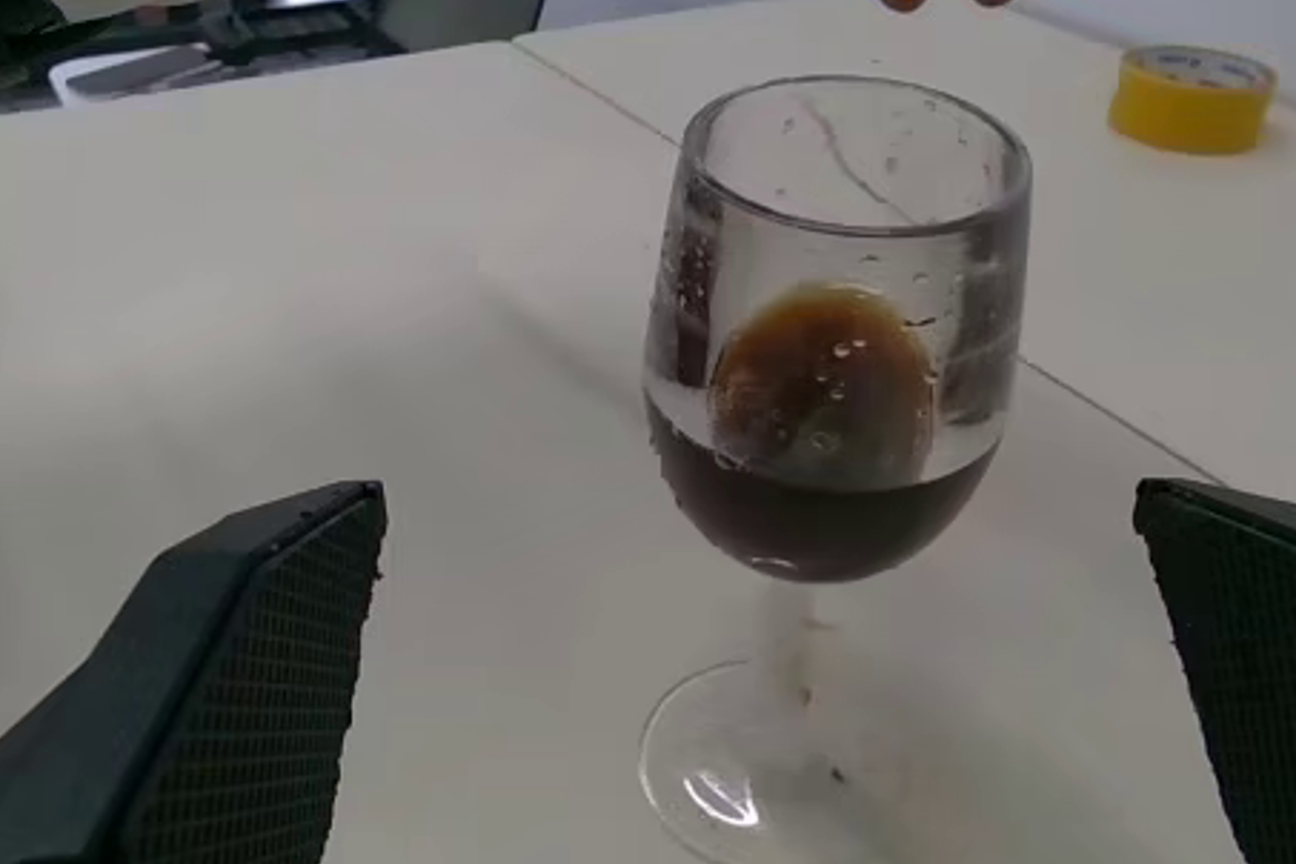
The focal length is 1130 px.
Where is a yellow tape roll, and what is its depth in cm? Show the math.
Location: (1191, 98)
Opposite edges: (1114, 89), (1267, 111)
Apparent size = √((1267 - 1114)² + (111 - 89)²) = 155 px
Real size ≈ 8.2 cm
Distance = focal length × real size / apparent size = 1130 × 8.2 / 155 = 59.8 cm
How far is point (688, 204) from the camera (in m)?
0.188
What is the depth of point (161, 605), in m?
0.073
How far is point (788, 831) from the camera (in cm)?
27.4
